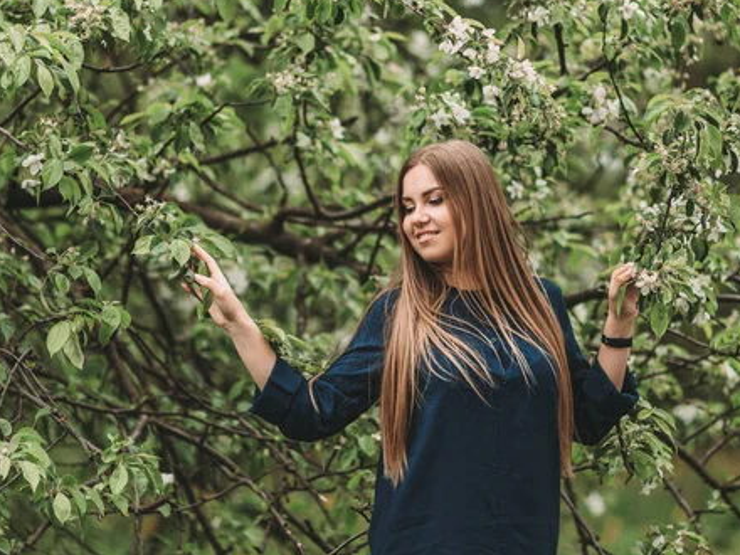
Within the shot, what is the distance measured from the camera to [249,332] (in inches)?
184

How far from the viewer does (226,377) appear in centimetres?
866

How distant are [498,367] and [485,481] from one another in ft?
0.76

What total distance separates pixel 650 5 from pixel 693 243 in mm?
1163

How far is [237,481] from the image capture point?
655cm

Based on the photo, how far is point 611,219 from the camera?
9376 mm

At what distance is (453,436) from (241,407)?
121 inches

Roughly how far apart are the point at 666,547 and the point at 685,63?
6.08 feet

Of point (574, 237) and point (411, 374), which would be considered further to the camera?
point (574, 237)

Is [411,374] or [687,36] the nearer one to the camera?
[411,374]

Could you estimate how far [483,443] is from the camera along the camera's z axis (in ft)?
14.7

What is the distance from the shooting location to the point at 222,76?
738 cm

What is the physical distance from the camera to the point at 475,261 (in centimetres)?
480

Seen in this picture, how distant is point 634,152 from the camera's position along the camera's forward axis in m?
6.15

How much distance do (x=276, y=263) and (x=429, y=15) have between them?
3.42 m

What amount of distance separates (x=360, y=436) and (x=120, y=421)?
1279 mm

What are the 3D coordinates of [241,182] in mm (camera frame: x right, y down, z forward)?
(-632, -467, 11864)

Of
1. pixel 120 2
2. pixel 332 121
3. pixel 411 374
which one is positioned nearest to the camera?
pixel 411 374

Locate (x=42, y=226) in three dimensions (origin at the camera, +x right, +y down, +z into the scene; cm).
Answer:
(-111, -17, 822)

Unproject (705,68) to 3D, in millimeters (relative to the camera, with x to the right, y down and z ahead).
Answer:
(2149, -1341, 15460)

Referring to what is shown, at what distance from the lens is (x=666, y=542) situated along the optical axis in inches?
222

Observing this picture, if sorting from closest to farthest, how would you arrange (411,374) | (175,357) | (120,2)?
(411,374)
(120,2)
(175,357)

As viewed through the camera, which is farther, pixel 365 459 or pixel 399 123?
pixel 399 123
